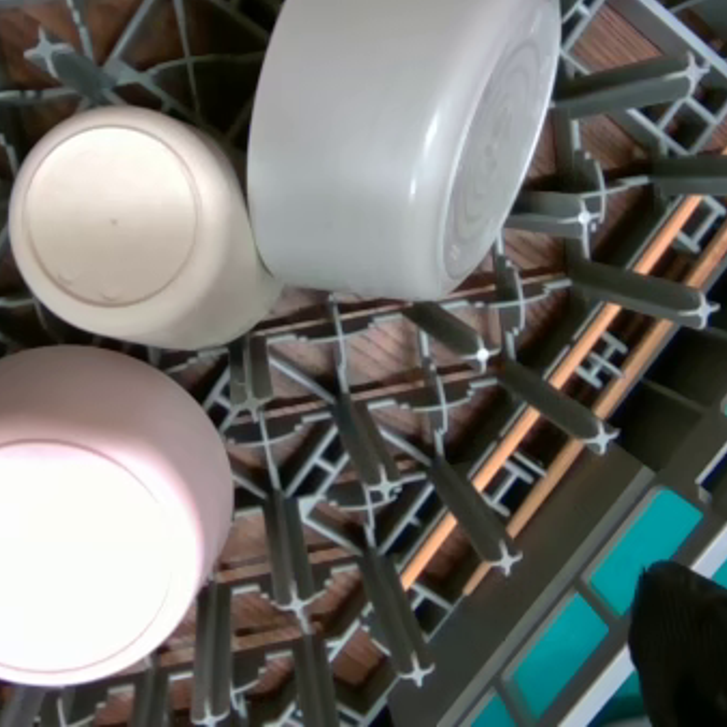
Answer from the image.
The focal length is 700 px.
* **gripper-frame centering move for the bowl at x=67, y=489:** 2.8 in to the left, 2.4 in down
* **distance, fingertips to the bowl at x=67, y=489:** 5.4 in
